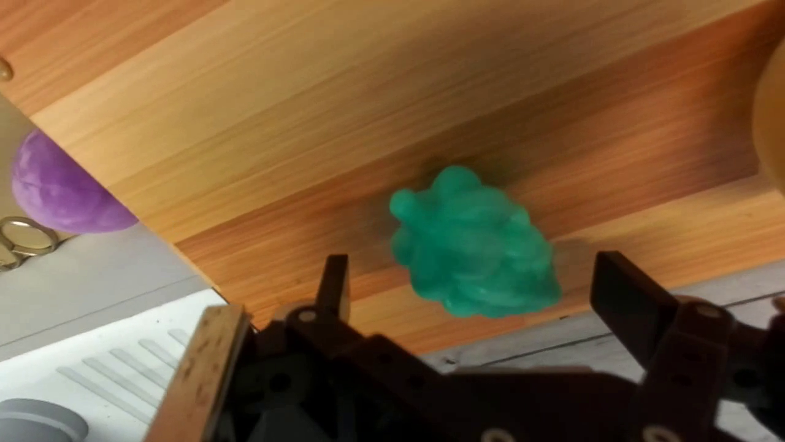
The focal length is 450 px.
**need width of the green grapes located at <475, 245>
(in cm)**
4.0 cm

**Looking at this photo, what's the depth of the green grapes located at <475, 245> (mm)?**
124 mm

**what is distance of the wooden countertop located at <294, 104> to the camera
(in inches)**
5.3 in

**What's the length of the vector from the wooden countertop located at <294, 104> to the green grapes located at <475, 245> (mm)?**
68 mm

